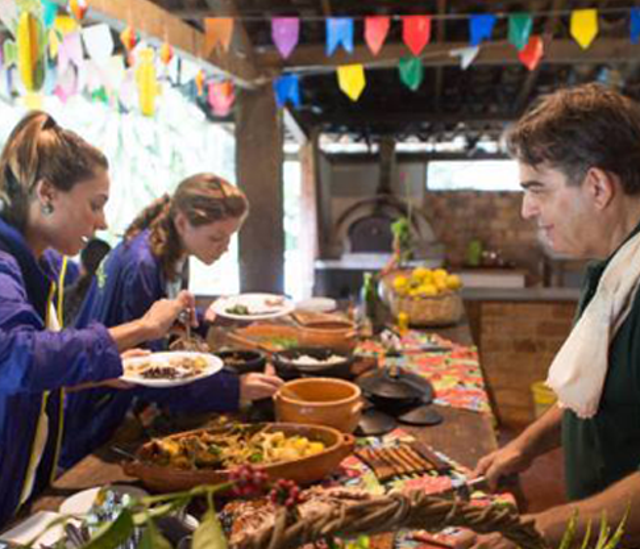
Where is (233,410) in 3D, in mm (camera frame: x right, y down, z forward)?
(-247, 389, 1808)

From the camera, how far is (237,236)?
17.6ft

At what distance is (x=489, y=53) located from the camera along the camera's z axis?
4.66 m

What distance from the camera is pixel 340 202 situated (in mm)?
10336

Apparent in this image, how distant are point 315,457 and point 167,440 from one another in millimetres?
344

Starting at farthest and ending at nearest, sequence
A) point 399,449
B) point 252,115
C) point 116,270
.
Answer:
1. point 252,115
2. point 116,270
3. point 399,449

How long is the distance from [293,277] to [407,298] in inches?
293

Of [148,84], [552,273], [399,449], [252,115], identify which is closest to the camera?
[399,449]

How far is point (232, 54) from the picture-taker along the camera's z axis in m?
4.39

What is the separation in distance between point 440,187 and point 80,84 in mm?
7335

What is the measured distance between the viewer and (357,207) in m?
10.1

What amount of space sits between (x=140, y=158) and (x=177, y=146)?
1.06 meters

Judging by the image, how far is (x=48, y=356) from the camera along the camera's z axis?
1438 millimetres

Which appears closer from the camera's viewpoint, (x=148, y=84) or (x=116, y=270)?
(x=116, y=270)

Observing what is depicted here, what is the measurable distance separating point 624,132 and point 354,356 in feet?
4.42

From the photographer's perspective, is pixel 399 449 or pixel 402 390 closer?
pixel 399 449

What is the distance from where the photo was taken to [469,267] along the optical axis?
31.3ft

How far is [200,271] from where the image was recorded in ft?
31.2

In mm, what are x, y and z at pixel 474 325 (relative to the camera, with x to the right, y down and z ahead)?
(1152, 383, 4620)

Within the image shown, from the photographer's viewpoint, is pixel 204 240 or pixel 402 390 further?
pixel 204 240

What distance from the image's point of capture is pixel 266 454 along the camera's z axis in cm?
135

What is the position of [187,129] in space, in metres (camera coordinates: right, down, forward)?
(-1.56, -1.71, 7.53)

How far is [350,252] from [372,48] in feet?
20.7
